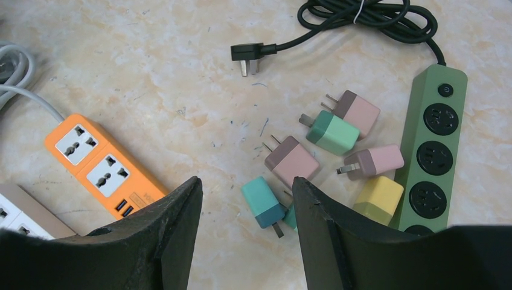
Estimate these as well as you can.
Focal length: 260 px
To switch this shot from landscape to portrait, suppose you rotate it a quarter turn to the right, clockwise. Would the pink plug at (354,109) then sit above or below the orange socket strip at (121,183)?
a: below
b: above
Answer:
a
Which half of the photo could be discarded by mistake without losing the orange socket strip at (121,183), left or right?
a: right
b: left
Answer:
a
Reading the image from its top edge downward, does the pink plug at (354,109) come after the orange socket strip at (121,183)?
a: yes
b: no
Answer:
b
